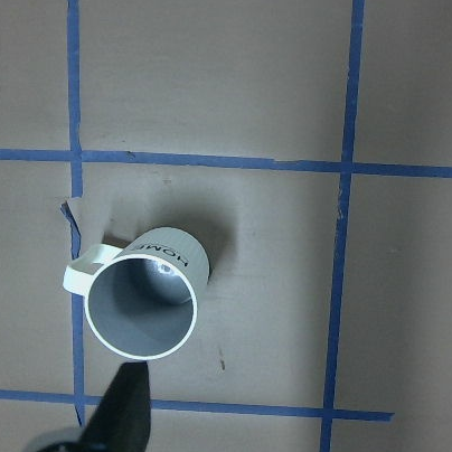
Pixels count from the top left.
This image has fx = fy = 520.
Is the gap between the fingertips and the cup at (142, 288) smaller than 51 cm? yes
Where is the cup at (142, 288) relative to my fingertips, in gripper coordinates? 12.6 cm to the left, 6.9 cm down and 31.0 cm forward
